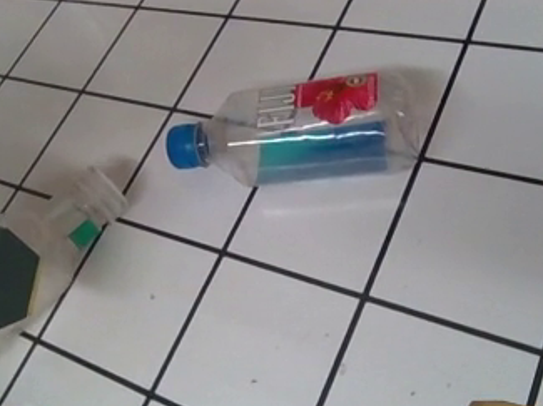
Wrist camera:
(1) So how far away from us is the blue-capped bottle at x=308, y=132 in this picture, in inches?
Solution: Somewhere near 16 in.
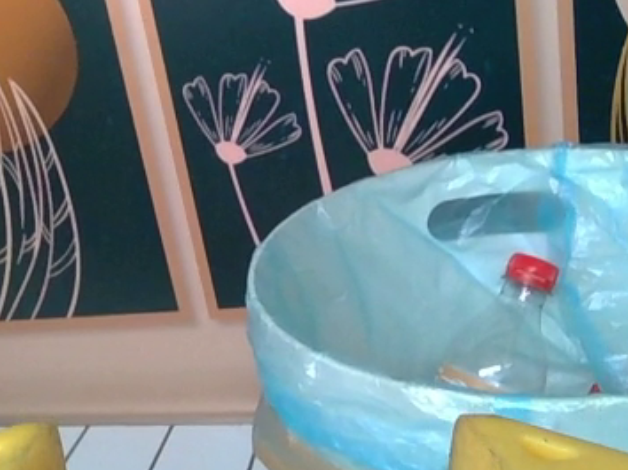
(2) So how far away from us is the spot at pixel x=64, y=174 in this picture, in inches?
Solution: Somewhere near 27 in.
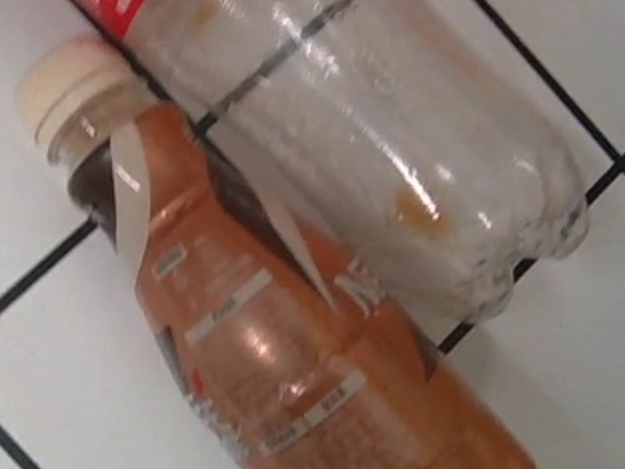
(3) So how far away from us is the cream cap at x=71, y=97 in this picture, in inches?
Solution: Somewhere near 8 in.
